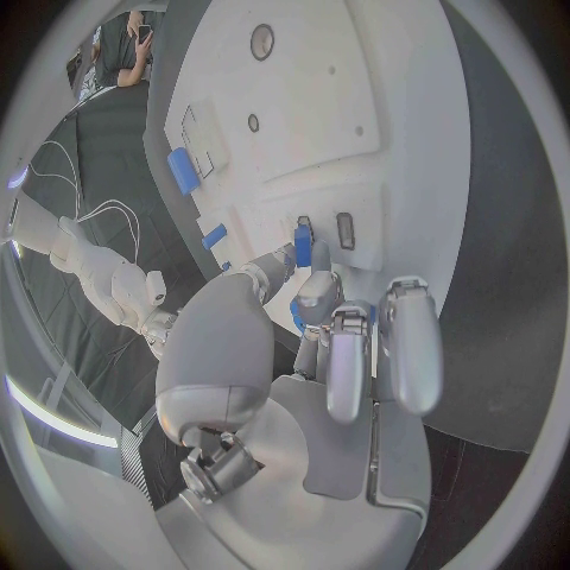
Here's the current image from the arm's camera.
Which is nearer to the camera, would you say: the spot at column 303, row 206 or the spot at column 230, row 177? The spot at column 303, row 206
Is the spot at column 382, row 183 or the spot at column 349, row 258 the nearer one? The spot at column 382, row 183
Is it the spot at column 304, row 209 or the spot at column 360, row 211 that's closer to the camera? The spot at column 360, row 211
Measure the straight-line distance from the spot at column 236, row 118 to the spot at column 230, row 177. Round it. Approx. 6 cm
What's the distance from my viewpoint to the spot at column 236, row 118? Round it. Approx. 11 cm
